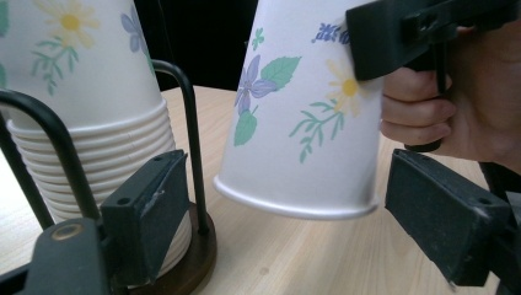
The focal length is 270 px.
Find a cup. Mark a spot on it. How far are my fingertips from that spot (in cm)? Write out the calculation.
Where the fingertips would meet: at (283, 165), depth ≈ 11.4 cm
Cup: at (297, 172), depth ≈ 9.3 cm
Forward = object depth - fingertip depth = 9.3 - 11.4 = -2.1 cm
Right of the fingertips ≈ 0.3 cm
Down from the fingertips ≈ 0.1 cm
Total distance = sqrt(forward^2 + right^2 + down^2) = sqrt((-2.1)^2 + 0.3^2 + 0.1^2) = 2.1 cm
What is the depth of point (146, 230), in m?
0.07
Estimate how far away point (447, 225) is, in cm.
7.0
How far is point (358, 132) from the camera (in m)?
0.10
